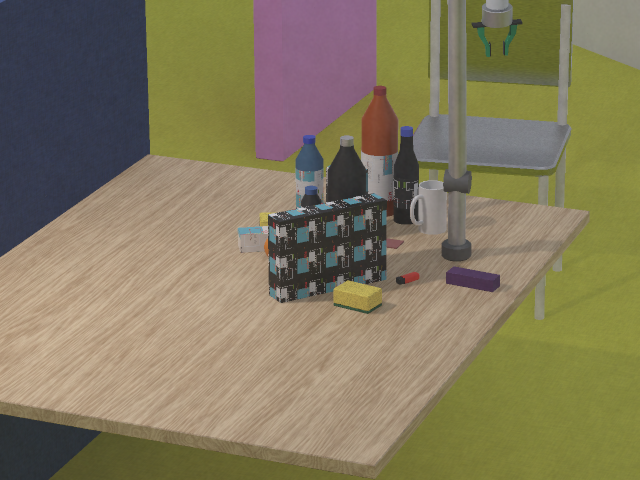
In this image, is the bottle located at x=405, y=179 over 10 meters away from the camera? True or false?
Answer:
False.
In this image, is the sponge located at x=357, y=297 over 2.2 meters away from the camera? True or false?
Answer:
True.
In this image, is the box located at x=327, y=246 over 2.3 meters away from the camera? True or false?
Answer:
True.
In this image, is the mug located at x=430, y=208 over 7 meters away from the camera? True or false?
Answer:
False.
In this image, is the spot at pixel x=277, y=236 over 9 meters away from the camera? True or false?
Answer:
False.
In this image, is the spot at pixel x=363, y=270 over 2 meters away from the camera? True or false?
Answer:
True.
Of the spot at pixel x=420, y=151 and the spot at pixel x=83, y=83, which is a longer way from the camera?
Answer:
The spot at pixel x=420, y=151.
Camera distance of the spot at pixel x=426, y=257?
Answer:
5.41 meters.
